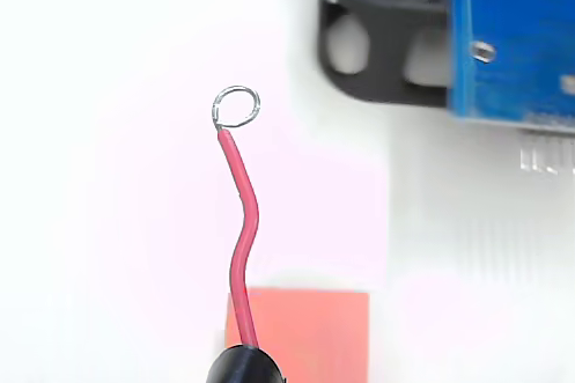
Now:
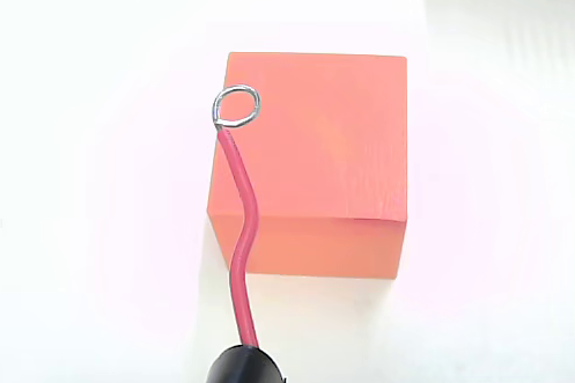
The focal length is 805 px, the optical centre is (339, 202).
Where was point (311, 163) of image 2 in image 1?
[298, 382]
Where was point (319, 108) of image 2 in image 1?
[303, 336]
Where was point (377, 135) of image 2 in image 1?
[348, 359]
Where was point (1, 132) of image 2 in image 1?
[35, 303]
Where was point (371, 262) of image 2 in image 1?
out of view
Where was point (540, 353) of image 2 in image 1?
out of view
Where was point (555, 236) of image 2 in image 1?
out of view
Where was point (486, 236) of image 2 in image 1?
out of view
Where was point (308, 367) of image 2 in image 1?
out of view
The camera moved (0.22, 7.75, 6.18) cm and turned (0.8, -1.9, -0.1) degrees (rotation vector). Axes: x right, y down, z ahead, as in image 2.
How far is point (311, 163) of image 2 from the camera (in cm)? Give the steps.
Match in image 1: (298, 382)
Lens distortion: small
Corrected for the turn = (298, 382) rotated by (-0.8, 1.9, 0.1) degrees = (324, 394)
Disparity in y = 394 - 163 = 231 px
Pixels from centre = 394 - 202 = 192 px
Depth = (focal length * move down - pixels from centre * move ahead) / disparity = (805 * 7.75 - 192 * 6.18) / 231 = (6238.75 - 1186.56) / 231 = 5052.19 / 231 = 21.9 cm
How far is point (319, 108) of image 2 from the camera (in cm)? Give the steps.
Match in image 1: (303, 336)
Lens distortion: small
Corrected for the turn = (303, 336) rotated by (-0.8, 1.9, 0.1) degrees = (329, 347)
Disparity in y = 347 - 108 = 239 px
Pixels from centre = 347 - 202 = 145 px
Depth = (focal length * move down - pixels from centre * move ahead) / disparity = (805 * 7.75 - 145 * 6.18) / 239 = (6238.75 - 896.1) / 239 = 5342.65 / 239 = 22.4 cm
